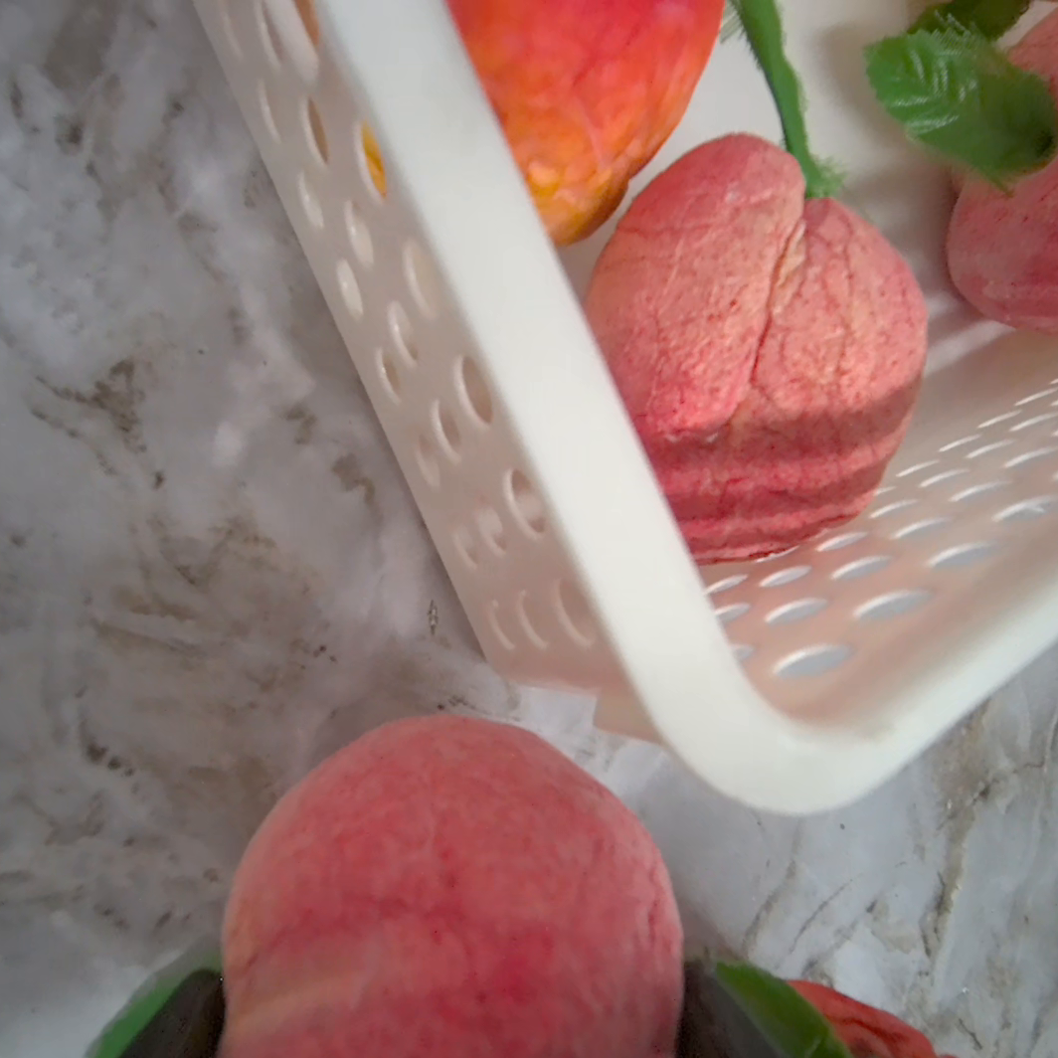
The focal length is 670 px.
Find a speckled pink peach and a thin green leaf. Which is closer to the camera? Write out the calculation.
Speckled pink peach: pixel (452, 930), depth ≈ 6.7 cm
Thin green leaf: pixel (969, 105), depth ≈ 15.4 cm
Compare the depths: 6.7 < 15.4
Closer to the camera: speckled pink peach
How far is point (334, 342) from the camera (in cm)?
13.4
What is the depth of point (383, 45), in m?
0.05
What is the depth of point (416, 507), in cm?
13.7
